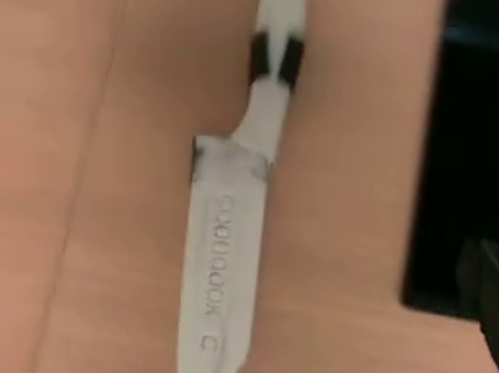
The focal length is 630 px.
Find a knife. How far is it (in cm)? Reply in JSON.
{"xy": [233, 160], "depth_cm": 37.6}
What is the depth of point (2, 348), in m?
0.370
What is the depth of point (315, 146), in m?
0.383
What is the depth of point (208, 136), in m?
0.382
